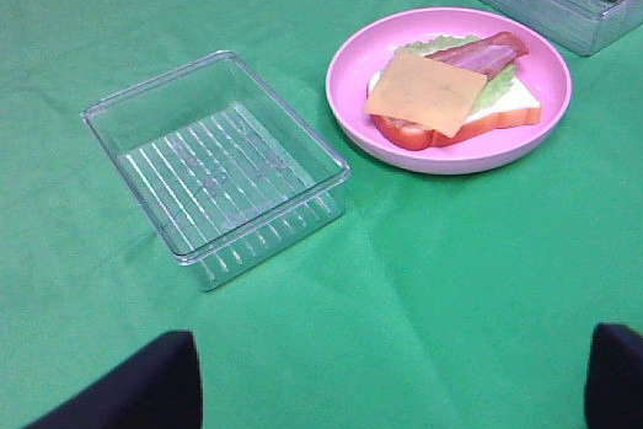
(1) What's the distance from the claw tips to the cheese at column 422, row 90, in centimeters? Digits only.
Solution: 42.3
